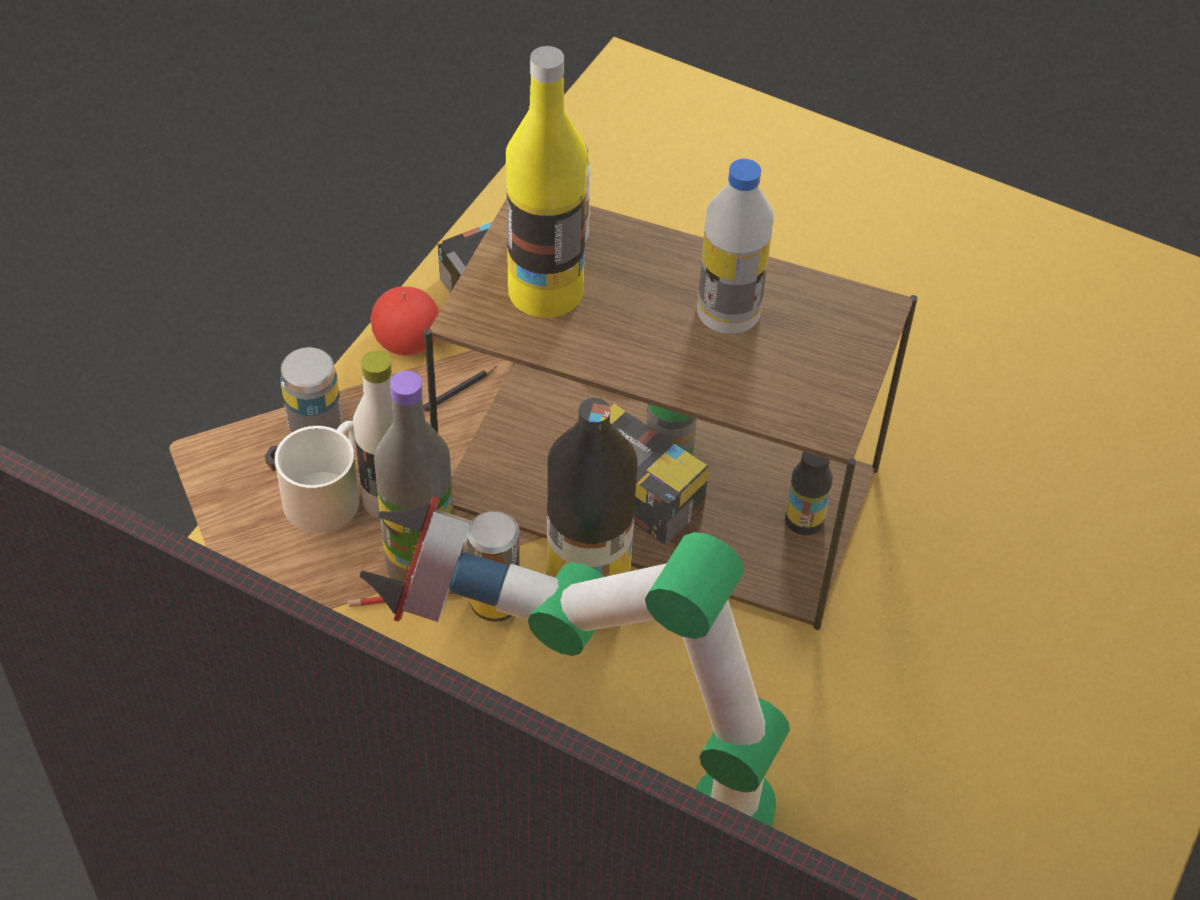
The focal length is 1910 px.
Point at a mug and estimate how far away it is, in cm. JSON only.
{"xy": [318, 477], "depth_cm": 213.3}
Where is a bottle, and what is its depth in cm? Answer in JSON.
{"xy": [409, 470], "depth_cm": 189.2}
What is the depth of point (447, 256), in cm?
226.9
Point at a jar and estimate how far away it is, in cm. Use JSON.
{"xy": [310, 389], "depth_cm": 209.8}
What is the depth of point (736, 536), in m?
2.094
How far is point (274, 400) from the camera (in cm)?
311.2
